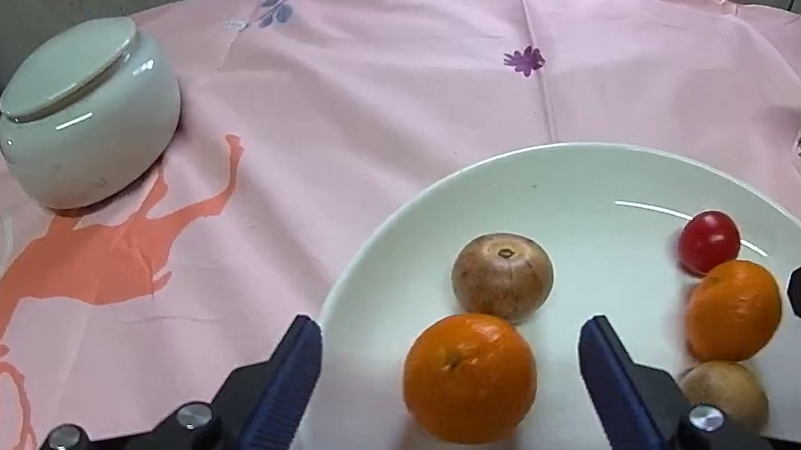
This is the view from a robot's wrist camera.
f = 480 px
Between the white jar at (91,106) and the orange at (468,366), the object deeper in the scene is the white jar.
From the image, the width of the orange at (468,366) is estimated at 4.3 centimeters.
